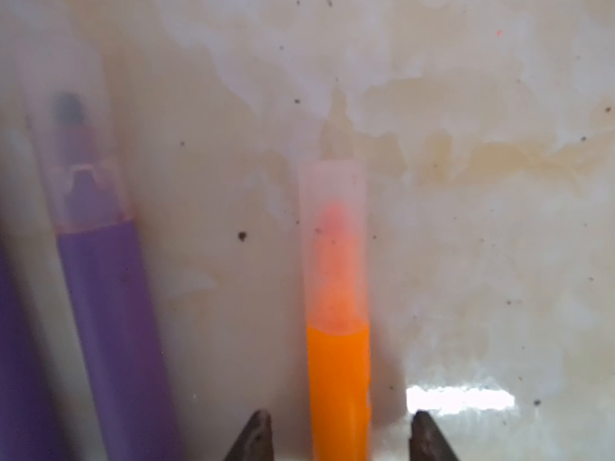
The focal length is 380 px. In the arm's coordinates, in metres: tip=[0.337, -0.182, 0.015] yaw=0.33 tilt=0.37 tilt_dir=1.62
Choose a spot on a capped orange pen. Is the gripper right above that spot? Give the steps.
Capped orange pen: at (339, 377)
Going straight down, the gripper lands at: (335, 436)
Gap right in the picture ≈ 0.000 m
Gap up in the picture ≈ 0.017 m
Picture right, in the arm's axes = (cos(yaw), sin(yaw)) = (cos(0.33), sin(0.33)) = (0.946, 0.324)
Picture up, in the arm's axes = (-sin(yaw), cos(yaw)) = (-0.324, 0.946)
Move = gap right × picture right + gap up × picture up = 0.000 × (0.946, 0.324) + 0.017 × (-0.324, 0.946) = (-0.006, 0.016) m
Target = tip + move = (0.337, -0.182) + (-0.006, 0.016) = (0.331, -0.166) m
Distance to move = √((-0.006)² + 0.016²) = 0.017 m
Lined up (within 0.02 m)? 0.017 < 0.02, so yes
